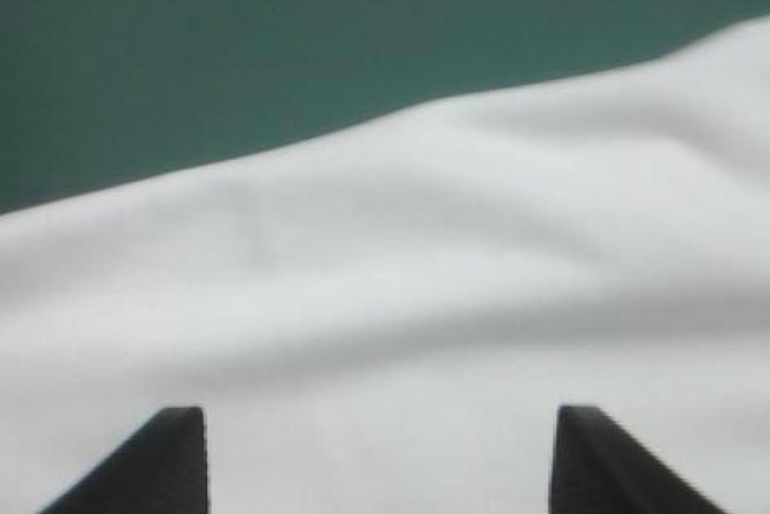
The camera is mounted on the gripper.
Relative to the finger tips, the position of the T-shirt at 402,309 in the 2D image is higher.
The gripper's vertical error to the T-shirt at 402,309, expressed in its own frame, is 33 mm down.
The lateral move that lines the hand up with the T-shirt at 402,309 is 7 mm to the right.
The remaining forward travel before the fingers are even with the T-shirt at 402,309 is 124 mm.
